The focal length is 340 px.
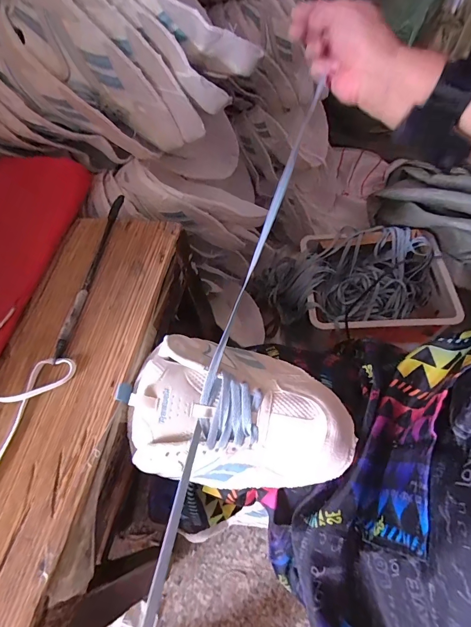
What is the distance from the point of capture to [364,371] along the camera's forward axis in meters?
0.35

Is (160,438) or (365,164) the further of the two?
(365,164)

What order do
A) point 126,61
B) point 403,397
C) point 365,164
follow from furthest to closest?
point 365,164 → point 126,61 → point 403,397

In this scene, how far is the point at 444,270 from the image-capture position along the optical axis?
72.4 centimetres

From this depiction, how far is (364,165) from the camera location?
1049mm

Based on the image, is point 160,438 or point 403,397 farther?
point 403,397

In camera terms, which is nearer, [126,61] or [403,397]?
[403,397]

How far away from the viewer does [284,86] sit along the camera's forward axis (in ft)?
2.23

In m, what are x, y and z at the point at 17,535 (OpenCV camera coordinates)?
(-0.176, 0.180, 0.278)

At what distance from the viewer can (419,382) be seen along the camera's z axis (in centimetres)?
34.6

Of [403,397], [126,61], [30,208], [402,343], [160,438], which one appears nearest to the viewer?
[160,438]

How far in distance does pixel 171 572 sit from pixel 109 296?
1.809 ft

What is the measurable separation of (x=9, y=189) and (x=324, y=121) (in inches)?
29.39

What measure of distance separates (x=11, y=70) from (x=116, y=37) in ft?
0.40

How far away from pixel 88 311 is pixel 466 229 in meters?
0.73

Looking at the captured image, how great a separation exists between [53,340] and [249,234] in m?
0.42

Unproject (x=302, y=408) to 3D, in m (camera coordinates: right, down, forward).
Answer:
(0.061, 0.086, 0.311)

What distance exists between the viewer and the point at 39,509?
0.29m

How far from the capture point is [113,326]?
0.37m

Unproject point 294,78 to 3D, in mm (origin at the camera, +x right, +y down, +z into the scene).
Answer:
(118, -468, 684)

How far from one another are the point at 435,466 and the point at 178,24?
492mm

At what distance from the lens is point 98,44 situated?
37.0 cm

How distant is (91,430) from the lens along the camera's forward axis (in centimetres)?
31.5
